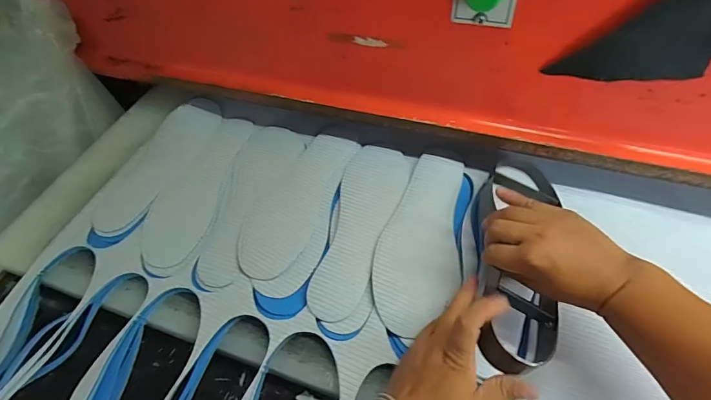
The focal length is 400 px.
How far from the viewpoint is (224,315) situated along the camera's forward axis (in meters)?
0.448

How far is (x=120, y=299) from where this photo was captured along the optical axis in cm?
50.1

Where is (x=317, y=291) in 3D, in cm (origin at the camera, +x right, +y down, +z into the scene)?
(-4.4, 10.6, 46.5)

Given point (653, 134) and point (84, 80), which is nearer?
point (653, 134)

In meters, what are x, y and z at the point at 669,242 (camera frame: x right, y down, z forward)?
(0.375, 0.050, 0.479)

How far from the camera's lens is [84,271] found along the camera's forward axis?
52.5 cm

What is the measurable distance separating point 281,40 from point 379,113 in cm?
15.9

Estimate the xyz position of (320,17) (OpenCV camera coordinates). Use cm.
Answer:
(-4.2, -22.0, 48.4)

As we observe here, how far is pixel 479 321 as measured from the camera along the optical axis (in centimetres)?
33.7

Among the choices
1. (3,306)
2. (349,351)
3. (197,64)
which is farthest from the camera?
(197,64)

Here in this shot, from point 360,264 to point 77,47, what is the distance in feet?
1.817

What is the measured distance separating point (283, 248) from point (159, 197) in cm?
20.2

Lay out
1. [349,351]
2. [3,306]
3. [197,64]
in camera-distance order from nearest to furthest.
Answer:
[349,351] < [3,306] < [197,64]

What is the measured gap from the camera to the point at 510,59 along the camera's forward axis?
432 mm

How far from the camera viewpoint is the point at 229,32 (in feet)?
1.755

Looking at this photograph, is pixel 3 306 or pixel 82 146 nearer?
pixel 3 306

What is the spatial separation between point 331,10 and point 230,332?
39.3 centimetres

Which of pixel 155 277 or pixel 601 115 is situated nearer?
pixel 601 115

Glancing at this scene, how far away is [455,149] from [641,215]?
231mm

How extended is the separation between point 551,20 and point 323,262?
1.156ft

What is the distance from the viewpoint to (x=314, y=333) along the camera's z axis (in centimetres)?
44.0

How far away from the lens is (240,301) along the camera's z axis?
1.514ft

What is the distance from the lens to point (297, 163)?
1.896 ft
